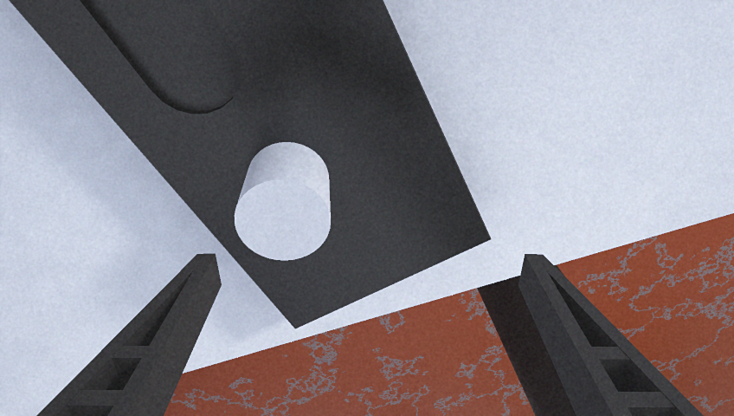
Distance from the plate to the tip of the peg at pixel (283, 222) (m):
0.03 metres
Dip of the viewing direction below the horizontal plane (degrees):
59 deg
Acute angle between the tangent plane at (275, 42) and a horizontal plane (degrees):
0 deg
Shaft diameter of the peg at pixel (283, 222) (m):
0.03 metres
